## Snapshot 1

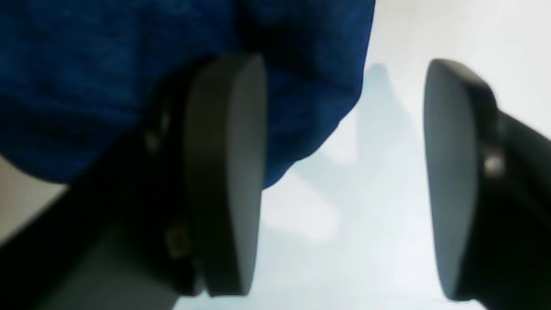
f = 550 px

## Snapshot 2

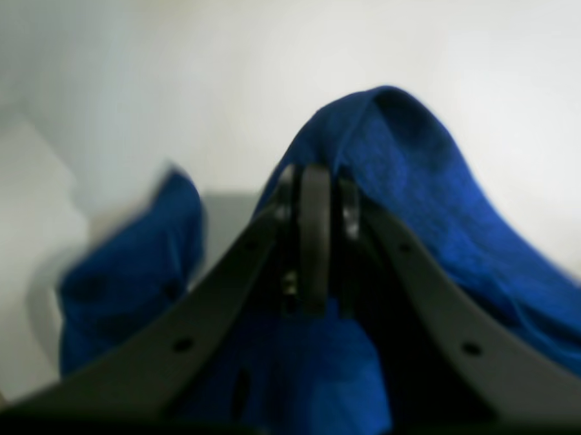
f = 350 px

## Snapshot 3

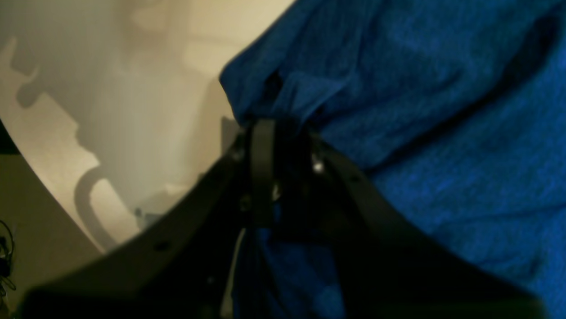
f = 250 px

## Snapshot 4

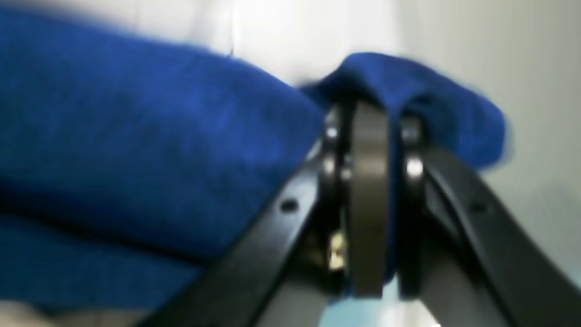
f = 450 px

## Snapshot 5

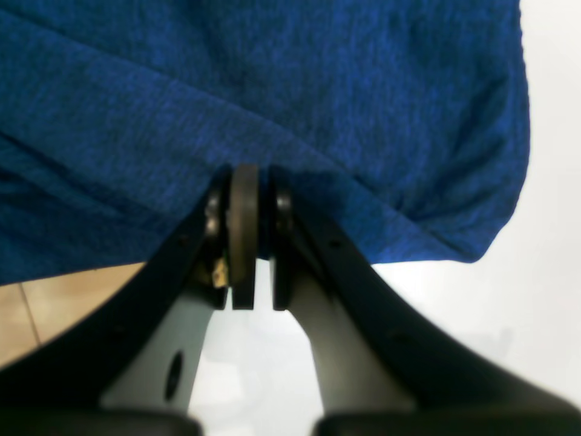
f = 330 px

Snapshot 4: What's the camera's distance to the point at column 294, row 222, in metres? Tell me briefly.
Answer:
Depth: 0.082 m.
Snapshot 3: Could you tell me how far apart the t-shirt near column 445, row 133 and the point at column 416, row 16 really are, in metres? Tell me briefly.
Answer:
Just about 0.056 m.
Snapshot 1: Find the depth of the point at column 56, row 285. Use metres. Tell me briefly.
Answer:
0.066 m.
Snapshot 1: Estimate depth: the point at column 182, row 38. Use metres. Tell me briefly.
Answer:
0.125 m, roughly.
